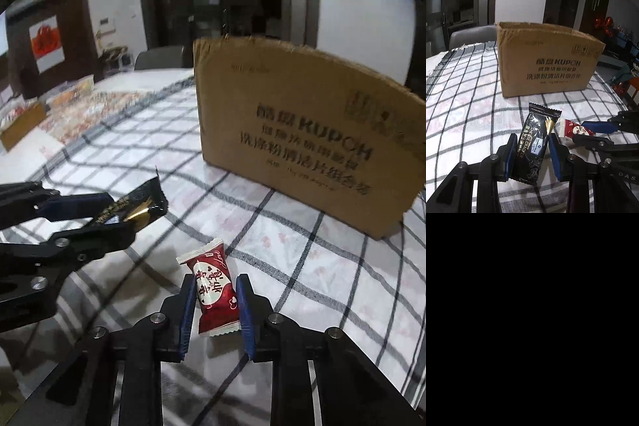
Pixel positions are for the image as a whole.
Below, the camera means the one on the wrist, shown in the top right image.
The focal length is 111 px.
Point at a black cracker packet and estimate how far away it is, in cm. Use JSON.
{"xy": [534, 144], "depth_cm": 11.4}
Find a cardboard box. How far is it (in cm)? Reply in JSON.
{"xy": [548, 61], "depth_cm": 19.8}
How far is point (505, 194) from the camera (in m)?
0.12
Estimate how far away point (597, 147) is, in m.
0.11
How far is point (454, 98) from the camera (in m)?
0.23
